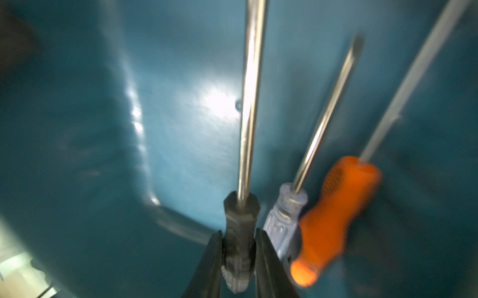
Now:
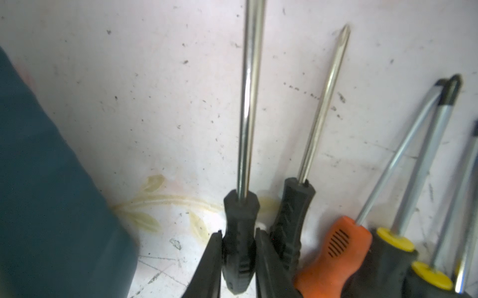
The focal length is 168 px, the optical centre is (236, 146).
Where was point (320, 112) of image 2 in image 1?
moved
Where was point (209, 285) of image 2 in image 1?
on the gripper
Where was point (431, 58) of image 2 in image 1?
out of view
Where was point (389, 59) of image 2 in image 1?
out of view
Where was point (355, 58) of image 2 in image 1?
out of view
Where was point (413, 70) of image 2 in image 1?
out of view
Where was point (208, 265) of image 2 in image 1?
on the gripper
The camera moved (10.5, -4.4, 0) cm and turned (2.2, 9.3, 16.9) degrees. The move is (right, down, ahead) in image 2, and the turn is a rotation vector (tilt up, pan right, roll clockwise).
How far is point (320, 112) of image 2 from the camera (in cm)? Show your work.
Match in image 1: it moved, so can't triangulate
Estimated depth ≈ 8.8 cm
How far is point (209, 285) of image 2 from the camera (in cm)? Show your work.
Match in image 1: it moves with the camera, so can't triangulate
Estimated depth ≈ 6.1 cm
